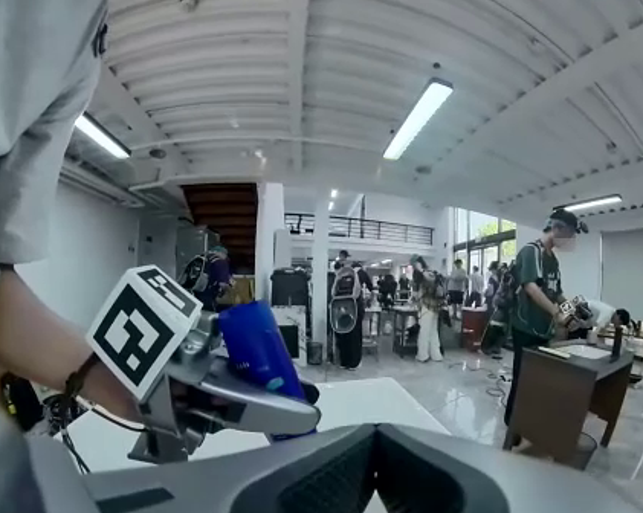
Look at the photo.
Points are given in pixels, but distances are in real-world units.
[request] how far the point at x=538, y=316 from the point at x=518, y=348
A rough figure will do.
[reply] That's roughly 0.29 m.
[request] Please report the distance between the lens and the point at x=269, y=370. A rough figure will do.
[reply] 0.17 m from the camera.
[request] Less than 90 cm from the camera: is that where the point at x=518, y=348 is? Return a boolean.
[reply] False
